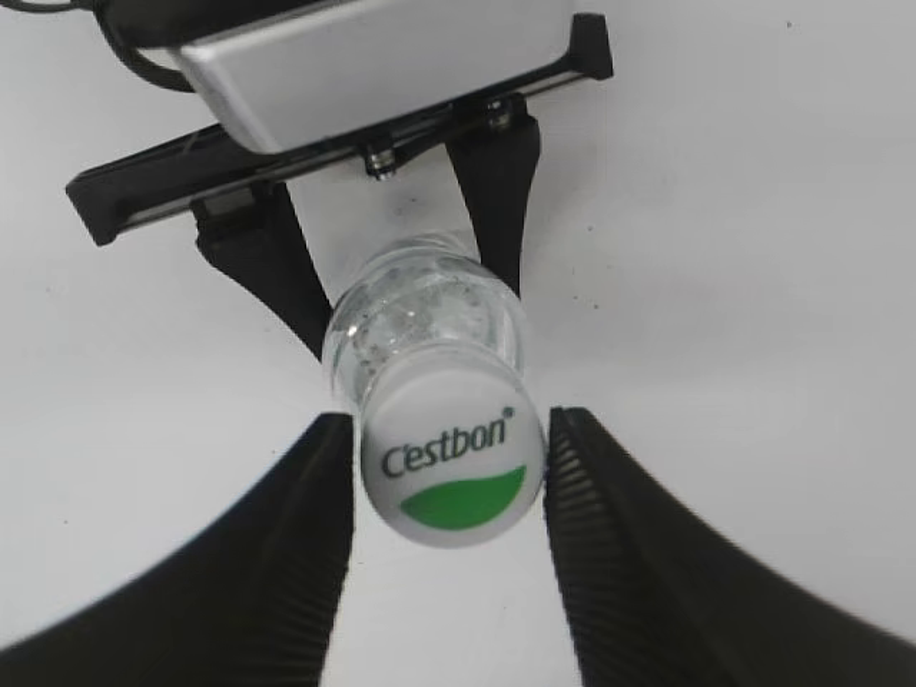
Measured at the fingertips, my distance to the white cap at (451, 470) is 0.5cm.
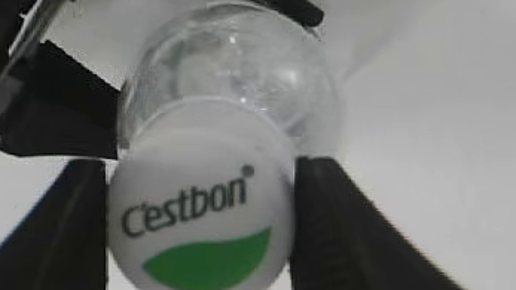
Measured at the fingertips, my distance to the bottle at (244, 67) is 3.6cm.
